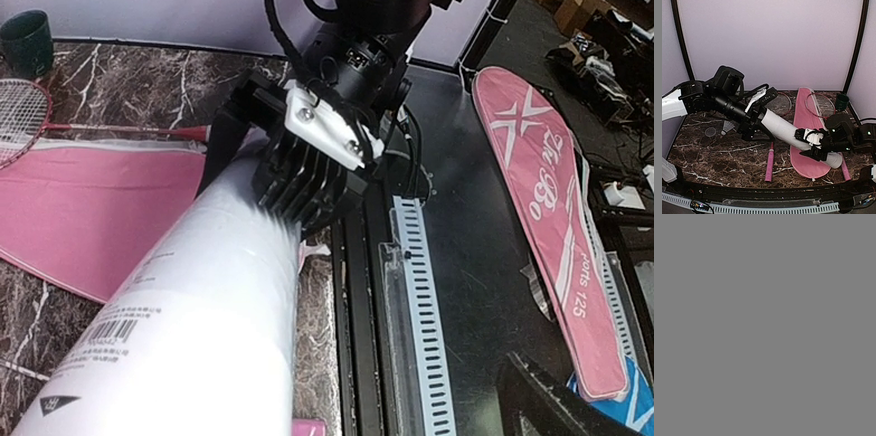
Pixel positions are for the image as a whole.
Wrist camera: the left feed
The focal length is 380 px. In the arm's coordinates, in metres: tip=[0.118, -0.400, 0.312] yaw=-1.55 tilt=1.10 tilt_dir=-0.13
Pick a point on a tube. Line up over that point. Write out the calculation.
Tube: at (191, 334)
Going straight down, the gripper lands at: (269, 417)
Error right in the picture ~ -0.043 m
Error up in the picture ~ 0.006 m
Picture right, in the arm's axes = (cos(yaw), sin(yaw)) = (cos(-1.55), sin(-1.55)) = (0.021, -1.000)
Picture up, in the arm's axes = (-sin(yaw), cos(yaw)) = (1.000, 0.021)
Move = error right * picture right + error up * picture up = -0.043 * (0.021, -1.000) + 0.006 * (1.000, 0.021) = (0.005, 0.043) m
Goal = tip + move = (0.118, -0.400) + (0.005, 0.043) = (0.123, -0.357) m
Distance to move = sqrt(0.005**2 + 0.043**2) = 0.043 m
Lined up to begin with (within 0.02 m)? 0.043 >= 0.02, so no
